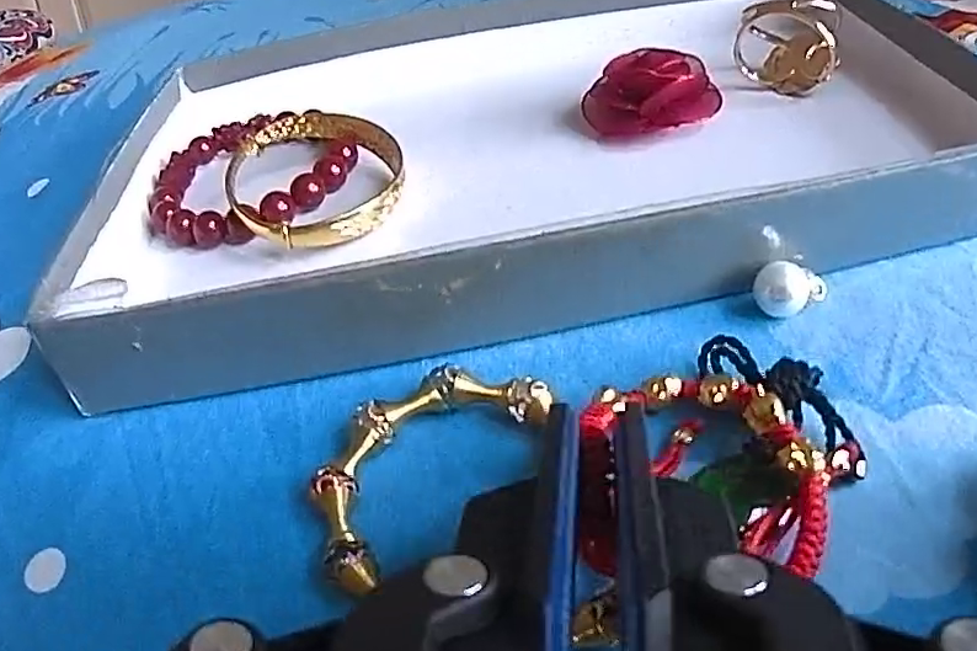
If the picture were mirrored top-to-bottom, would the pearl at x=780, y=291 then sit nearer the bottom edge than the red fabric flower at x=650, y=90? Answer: no
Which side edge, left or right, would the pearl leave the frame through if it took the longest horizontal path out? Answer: left
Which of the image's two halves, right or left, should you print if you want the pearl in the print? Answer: right
